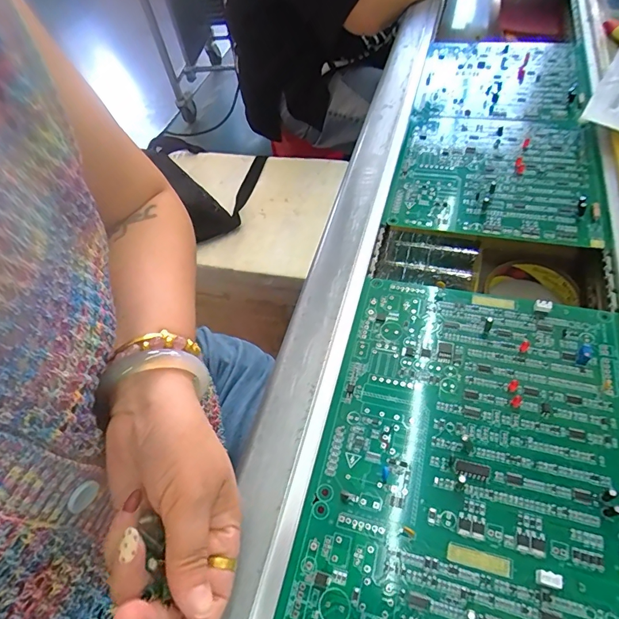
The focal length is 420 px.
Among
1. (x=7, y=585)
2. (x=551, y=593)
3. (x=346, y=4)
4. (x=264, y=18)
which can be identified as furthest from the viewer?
(x=264, y=18)

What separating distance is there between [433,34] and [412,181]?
357 millimetres

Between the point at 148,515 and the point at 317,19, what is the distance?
2.778 ft

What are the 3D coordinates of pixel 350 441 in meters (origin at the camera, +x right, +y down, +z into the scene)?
(0.027, 0.088, 0.281)

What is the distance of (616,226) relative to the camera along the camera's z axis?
1.142 ft

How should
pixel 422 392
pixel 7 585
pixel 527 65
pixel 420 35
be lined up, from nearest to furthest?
pixel 7 585, pixel 422 392, pixel 527 65, pixel 420 35

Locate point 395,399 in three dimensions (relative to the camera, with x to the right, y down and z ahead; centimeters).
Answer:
(6.0, 6.2, 29.2)

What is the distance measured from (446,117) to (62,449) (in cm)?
49.7

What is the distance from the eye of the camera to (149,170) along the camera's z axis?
35.2cm

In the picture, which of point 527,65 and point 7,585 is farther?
point 527,65

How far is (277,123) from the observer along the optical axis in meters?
1.02

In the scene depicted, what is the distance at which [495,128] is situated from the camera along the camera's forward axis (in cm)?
44.2

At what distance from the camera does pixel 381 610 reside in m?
0.23

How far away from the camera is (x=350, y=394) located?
0.30m

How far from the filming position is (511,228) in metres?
0.36

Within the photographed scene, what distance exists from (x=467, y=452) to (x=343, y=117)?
0.78 meters

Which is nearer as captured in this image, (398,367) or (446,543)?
(446,543)

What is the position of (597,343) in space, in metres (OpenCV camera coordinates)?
(0.202, 0.024, 0.294)

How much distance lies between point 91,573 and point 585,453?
0.30m

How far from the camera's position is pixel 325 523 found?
255 mm

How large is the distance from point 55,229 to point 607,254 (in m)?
0.39

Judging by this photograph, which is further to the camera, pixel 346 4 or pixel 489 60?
pixel 346 4

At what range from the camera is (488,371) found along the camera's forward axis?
0.29 metres
